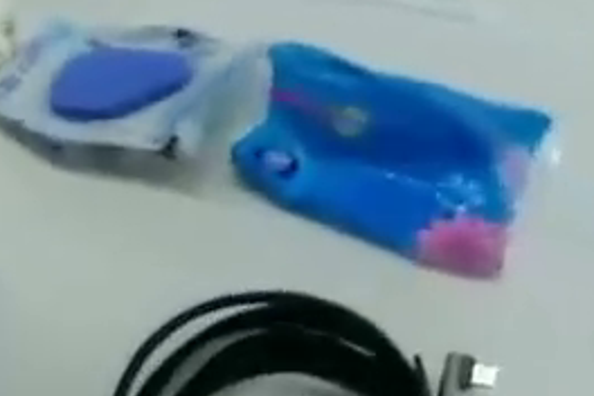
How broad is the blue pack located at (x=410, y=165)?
0.071 m
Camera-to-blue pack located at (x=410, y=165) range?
0.204 m
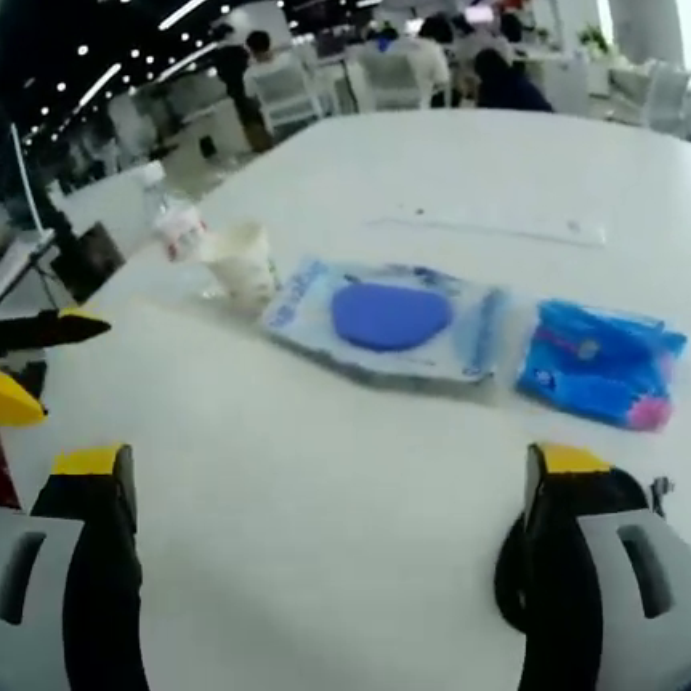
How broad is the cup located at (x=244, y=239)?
0.057 m
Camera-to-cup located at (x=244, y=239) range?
0.341 m
